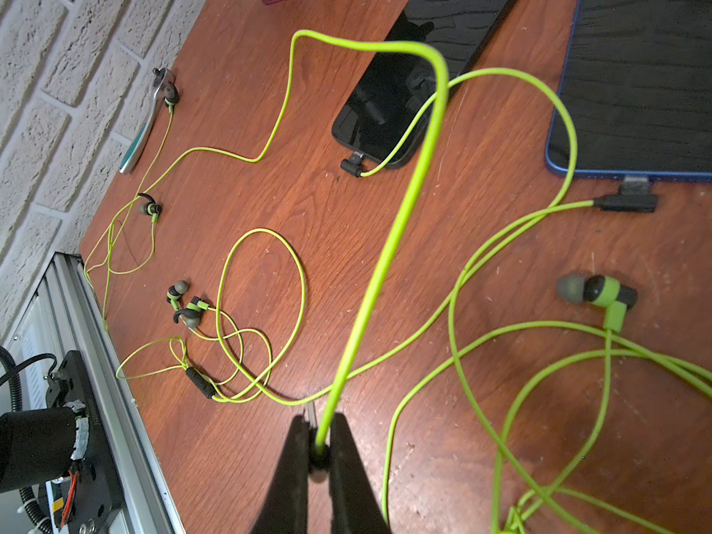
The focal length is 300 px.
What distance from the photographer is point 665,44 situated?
149 mm

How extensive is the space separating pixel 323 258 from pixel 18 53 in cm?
47.8

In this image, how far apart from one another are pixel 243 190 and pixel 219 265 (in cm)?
6.6

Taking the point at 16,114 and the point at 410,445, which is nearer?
the point at 410,445

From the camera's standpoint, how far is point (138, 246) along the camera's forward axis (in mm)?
321

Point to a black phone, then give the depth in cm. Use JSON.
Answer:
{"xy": [389, 107], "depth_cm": 20.3}

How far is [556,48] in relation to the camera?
172 mm

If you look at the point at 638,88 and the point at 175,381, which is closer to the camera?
the point at 638,88

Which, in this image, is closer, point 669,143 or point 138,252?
point 669,143

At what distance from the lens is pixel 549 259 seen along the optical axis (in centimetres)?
15.2

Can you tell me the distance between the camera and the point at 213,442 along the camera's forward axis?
21.3cm

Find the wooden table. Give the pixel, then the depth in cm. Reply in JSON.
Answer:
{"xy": [440, 287], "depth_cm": 16.9}

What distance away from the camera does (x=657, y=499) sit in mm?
123

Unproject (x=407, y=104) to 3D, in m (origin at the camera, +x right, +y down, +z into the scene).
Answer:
(0.032, -0.098, 0.197)

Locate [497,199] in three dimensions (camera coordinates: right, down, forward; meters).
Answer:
(0.073, -0.034, 0.167)

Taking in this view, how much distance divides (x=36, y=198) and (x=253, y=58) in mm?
394

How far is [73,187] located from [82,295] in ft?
0.575

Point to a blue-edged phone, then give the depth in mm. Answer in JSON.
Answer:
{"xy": [657, 83], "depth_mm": 147}

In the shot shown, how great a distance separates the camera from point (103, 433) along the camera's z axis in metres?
0.263

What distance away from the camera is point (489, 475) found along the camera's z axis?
0.143 m
